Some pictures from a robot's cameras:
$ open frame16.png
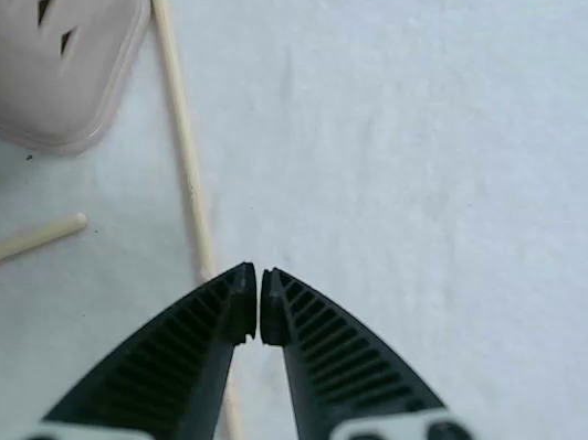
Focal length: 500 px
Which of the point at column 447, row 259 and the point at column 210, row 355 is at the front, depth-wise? the point at column 210, row 355
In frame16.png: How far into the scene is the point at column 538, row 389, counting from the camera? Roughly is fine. 18cm
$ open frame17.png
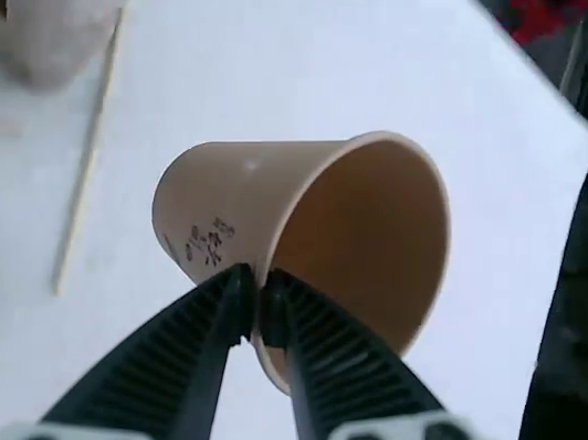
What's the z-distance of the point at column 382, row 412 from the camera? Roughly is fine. 9cm
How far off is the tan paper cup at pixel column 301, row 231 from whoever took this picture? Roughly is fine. 21cm
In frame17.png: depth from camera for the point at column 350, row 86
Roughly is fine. 40cm
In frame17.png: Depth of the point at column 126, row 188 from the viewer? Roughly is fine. 31cm
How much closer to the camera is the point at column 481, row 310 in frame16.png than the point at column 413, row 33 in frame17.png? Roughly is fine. 25cm
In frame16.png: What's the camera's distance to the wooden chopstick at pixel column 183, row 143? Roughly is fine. 18cm
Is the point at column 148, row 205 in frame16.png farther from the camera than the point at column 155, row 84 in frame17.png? no
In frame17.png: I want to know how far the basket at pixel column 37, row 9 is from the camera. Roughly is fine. 22cm
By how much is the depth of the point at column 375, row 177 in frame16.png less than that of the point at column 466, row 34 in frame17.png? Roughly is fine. 28cm
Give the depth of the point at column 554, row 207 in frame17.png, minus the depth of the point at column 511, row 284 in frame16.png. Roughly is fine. 34cm
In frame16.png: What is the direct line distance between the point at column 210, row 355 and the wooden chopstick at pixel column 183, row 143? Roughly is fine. 10cm
